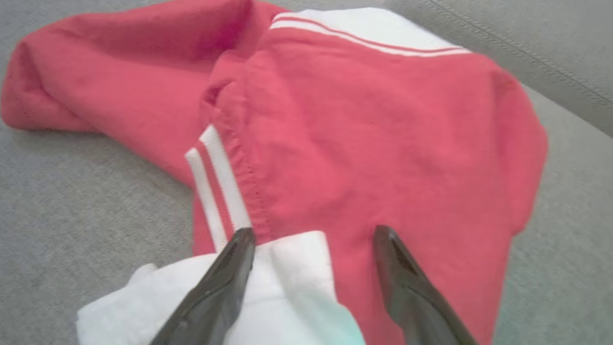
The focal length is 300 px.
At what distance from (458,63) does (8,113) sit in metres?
0.208

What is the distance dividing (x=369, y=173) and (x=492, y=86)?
0.062m

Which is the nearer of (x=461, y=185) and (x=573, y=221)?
(x=461, y=185)

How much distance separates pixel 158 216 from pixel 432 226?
0.376 ft

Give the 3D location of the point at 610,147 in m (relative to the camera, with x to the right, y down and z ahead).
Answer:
(0.226, -0.019, 0.215)

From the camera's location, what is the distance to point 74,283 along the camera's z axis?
0.115 meters

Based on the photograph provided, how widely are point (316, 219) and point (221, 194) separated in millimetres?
36

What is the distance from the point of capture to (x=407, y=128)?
0.370 feet

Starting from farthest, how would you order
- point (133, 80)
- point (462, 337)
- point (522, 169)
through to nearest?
point (133, 80) > point (522, 169) > point (462, 337)

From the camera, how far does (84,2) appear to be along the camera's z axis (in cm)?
22.5

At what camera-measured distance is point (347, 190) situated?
0.346 feet

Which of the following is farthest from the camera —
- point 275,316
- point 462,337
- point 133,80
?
point 133,80

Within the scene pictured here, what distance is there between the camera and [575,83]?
0.335 meters

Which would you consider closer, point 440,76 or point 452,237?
point 452,237

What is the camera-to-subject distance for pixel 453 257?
102mm

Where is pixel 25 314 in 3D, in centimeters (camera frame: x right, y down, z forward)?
(-11.1, 5.5, 10.8)

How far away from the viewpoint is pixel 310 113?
0.120 m

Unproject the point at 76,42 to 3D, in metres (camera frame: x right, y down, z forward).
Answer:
(-0.112, -0.063, 0.151)

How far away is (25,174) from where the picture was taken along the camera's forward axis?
0.141m

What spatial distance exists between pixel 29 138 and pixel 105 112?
5.2cm

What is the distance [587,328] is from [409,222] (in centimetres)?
10.7

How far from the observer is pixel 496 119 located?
11.9 centimetres

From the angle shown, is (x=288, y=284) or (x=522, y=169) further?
(x=522, y=169)
